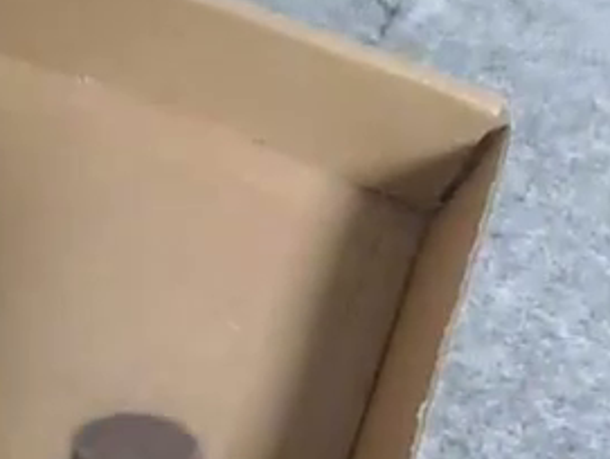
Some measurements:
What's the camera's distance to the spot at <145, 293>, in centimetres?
around 25.9cm
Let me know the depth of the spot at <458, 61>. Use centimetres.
around 30.4cm
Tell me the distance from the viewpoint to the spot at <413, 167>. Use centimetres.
around 26.9cm
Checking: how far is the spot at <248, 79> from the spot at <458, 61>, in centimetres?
around 7.7cm
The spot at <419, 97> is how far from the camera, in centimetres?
around 24.1cm
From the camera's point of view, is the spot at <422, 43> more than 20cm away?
yep
